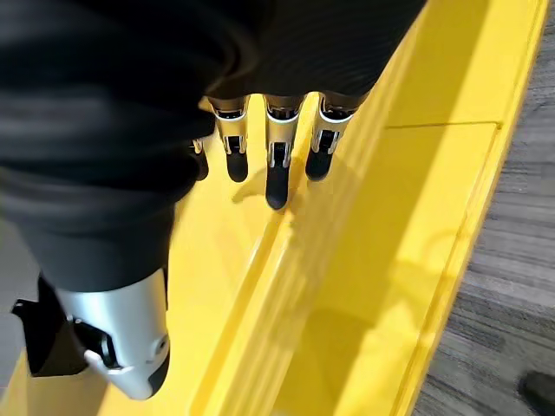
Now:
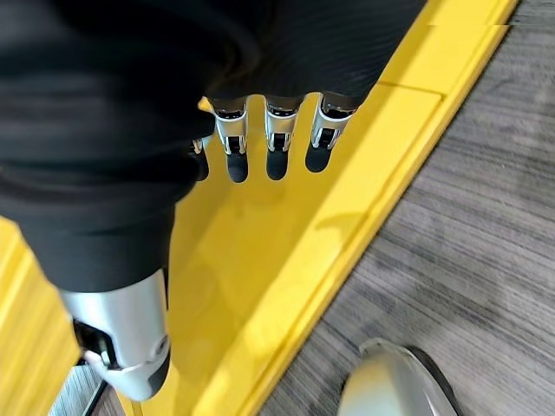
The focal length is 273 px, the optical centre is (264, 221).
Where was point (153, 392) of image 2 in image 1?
on the gripper
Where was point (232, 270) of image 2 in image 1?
[313, 329]
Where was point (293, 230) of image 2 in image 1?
[374, 276]
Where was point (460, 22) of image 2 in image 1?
[492, 60]
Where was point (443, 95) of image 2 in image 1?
[499, 123]
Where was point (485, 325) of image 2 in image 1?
out of view
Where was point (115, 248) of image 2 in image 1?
on the gripper
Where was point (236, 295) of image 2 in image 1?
[323, 357]
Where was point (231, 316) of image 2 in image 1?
[322, 383]
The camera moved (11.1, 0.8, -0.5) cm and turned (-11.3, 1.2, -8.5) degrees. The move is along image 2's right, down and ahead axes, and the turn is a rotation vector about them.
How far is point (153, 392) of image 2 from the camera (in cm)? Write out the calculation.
Match in image 1: it moves with the camera, so can't triangulate
Depth: about 8.9 cm
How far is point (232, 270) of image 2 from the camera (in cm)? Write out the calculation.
Match in image 1: (313, 329)
Lens distortion: small
With the camera's turn undone = (313, 329) rotated by (11.3, -1.2, 8.5) degrees = (293, 276)
Disparity in x = 293 - 232 = 61 px
Pixels from centre = 293 - 264 = 29 px
Depth = (focal length * move right - pixels from centre * move ahead) / disparity = (273 * 11.1 - 29 * (-0.5)) / 61 = (3030.3 - (-14.5)) / 61 = 3044.8 / 61 = 49.9 cm
